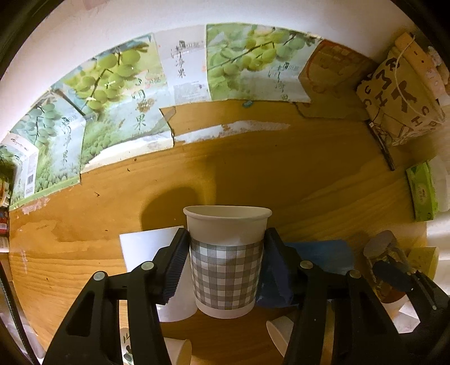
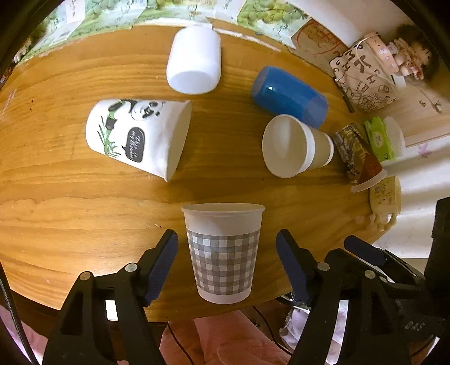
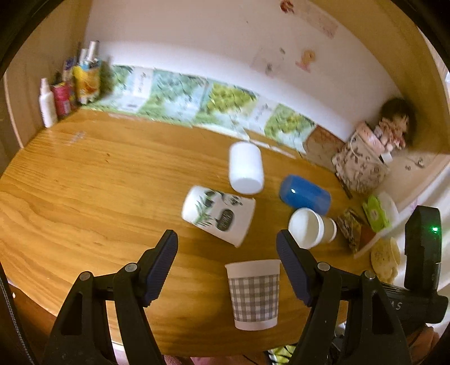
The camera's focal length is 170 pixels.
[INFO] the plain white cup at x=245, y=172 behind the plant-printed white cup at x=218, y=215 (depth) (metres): 0.076
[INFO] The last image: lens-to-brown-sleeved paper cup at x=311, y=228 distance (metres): 0.254
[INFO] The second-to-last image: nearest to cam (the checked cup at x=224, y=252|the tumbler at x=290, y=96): checked cup
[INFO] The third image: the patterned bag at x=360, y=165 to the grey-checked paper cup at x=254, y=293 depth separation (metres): 0.272
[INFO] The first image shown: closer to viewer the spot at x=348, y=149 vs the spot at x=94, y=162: spot at x=94, y=162
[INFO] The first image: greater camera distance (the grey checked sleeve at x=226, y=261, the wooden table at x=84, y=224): wooden table
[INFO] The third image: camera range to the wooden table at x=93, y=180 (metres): 0.225
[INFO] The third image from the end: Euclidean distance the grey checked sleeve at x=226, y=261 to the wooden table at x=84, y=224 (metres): 0.202
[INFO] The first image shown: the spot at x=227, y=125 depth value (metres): 0.209
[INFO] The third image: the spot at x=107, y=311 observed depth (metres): 0.129
